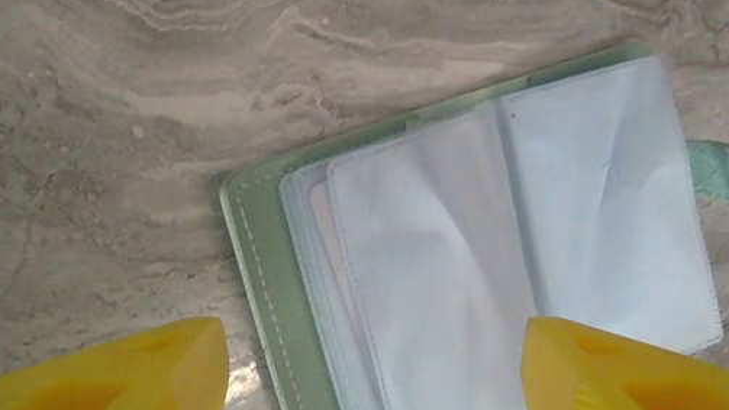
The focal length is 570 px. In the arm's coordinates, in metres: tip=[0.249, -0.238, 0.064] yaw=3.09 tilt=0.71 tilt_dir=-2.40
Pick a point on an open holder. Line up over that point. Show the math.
Open holder: pixel (477, 267)
Where the gripper would land: (264, 288)
Error right in the image ≈ 0.062 m
Error up in the image ≈ -0.001 m
Image right, in the arm's axes = (cos(yaw), sin(yaw)) = (cos(3.09), sin(3.09)) = (-0.999, 0.052)
Image up, in the arm's axes = (-sin(yaw), cos(yaw)) = (-0.052, -0.999)
Move = error right × image right + error up × image up = 0.062 × (-0.999, 0.052) + (-0.001) × (-0.052, -0.999) = (-0.062, 0.004) m
Goal = tip + move = (0.249, -0.238) + (-0.062, 0.004) = (0.187, -0.234) m
Length of the move = √((-0.062)² + 0.004²) = 0.062 m
Already lined up (within 0.02 m)? 0.062 ≥ 0.02, so no
